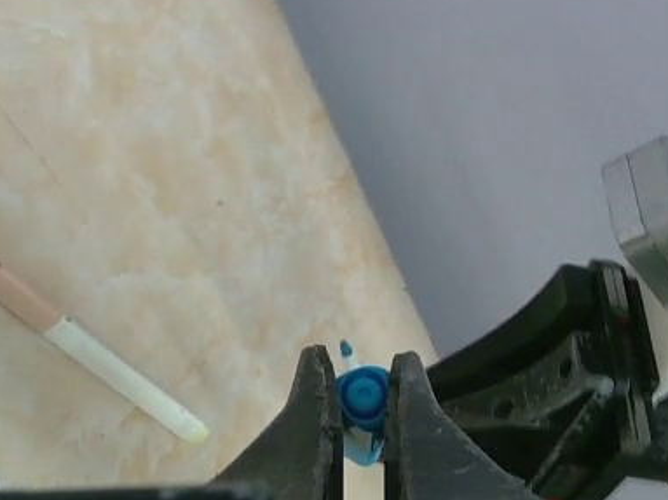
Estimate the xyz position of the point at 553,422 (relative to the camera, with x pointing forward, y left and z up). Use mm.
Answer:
(241, -80, -63)

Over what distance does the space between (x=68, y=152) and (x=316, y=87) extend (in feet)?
0.85

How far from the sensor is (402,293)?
1.848 ft

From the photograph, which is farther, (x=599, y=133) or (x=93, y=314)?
(x=599, y=133)

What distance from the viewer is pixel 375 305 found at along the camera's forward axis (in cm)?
51.9

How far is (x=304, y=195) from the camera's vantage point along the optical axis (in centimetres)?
47.3

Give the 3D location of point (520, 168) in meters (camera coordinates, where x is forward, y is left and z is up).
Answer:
(0.548, -0.151, 0.066)

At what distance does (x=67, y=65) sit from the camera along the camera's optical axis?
32.7 centimetres

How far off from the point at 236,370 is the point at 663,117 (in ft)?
1.18

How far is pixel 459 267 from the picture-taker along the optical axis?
0.60 metres

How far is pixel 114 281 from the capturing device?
0.32 meters

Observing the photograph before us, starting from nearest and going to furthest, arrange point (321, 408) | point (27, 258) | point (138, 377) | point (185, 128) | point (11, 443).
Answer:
point (321, 408), point (11, 443), point (27, 258), point (138, 377), point (185, 128)

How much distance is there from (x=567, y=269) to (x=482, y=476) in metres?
0.19

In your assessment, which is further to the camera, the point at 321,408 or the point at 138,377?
the point at 138,377

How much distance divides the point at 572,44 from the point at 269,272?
28.1cm

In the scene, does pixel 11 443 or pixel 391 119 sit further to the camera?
pixel 391 119

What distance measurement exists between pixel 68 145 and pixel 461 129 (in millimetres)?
330

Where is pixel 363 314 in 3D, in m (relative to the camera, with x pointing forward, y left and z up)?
(0.499, -0.022, -0.048)

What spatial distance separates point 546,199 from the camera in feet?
1.81

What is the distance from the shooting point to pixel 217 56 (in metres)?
0.43

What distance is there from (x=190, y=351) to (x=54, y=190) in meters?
0.10

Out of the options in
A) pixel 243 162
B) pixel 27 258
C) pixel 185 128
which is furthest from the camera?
pixel 243 162

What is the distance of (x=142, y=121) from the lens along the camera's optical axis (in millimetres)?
360
